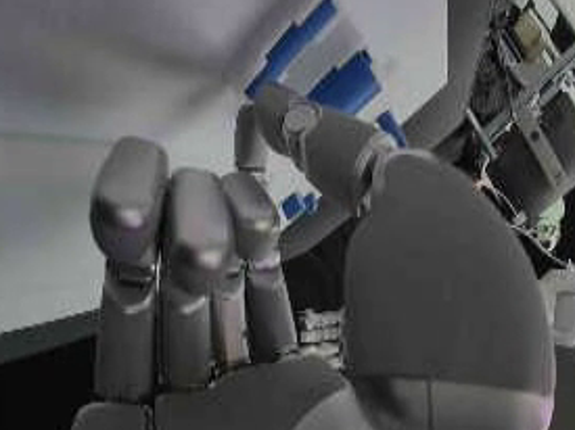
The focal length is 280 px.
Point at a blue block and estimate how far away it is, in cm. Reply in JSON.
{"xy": [348, 86], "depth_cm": 13.6}
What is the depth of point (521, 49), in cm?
98.9
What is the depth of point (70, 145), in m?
0.098
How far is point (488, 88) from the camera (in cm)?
132.0
